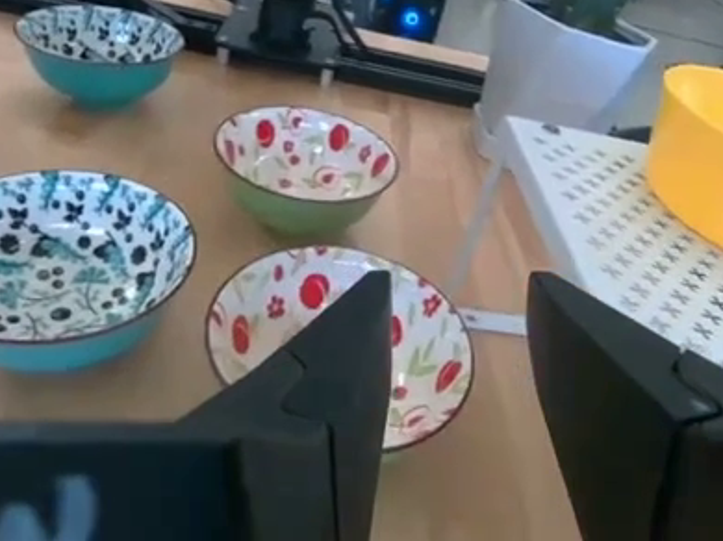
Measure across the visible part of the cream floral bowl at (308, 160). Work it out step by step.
Physical size: about 12.5 cm
Opposite edges: (230, 170), (397, 170)
Apparent size = 397 - 230 = 167 px
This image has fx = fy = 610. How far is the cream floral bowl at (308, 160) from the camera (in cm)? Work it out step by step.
Distance = focal length * physical size / apparent size = 610 * 12.5 / 167 = 45.7 cm
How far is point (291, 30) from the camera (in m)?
0.670
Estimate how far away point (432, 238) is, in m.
0.487
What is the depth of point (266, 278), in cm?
32.2
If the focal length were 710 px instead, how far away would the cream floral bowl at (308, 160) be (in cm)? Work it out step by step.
Distance = focal length * physical size / apparent size = 710 * 12.5 / 167 = 53.1 cm
